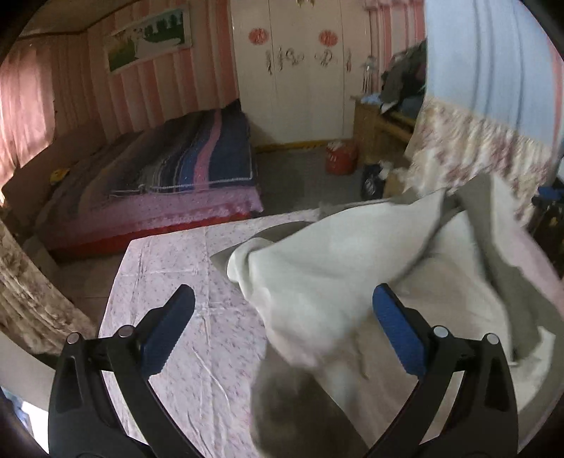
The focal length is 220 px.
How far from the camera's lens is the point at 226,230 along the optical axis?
0.417 m

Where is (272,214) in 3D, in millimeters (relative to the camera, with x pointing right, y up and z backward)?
(-69, 90, -1643)

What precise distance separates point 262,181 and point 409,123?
1367mm

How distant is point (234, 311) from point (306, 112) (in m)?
2.492

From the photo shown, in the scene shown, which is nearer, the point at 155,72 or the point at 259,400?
the point at 259,400

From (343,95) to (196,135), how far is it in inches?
68.86

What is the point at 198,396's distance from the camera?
191 mm

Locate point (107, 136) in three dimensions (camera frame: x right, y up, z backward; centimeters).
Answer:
(-262.3, 134.2, -228.9)

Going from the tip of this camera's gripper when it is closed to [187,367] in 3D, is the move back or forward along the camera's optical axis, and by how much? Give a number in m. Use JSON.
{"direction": "forward", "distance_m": 0.090}

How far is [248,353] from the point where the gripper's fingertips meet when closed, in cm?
17.2

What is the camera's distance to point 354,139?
79.07 inches

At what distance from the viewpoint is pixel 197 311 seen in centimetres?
28.6

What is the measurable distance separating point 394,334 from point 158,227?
4.840 feet

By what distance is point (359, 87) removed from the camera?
2.132 meters

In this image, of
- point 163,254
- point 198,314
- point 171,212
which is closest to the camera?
point 198,314

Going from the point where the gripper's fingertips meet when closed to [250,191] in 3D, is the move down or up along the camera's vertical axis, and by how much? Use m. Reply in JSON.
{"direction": "up", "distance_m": 0.234}

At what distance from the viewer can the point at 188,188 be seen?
1142 mm

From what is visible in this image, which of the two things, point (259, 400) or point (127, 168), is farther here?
point (127, 168)

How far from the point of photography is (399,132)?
1326mm

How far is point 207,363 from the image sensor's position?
22.8 centimetres

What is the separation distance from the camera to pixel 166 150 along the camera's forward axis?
56.18 inches

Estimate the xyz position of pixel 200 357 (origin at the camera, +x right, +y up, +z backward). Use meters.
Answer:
(-0.107, -0.172, -0.233)

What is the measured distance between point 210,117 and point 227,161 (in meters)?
1.319

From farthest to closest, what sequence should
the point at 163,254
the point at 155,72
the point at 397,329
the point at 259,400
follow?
the point at 155,72 > the point at 163,254 > the point at 259,400 > the point at 397,329

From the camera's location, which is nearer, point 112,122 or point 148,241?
point 148,241

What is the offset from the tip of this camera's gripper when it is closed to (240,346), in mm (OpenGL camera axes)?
(-53, -121, -117)

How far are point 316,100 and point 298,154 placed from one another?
696mm
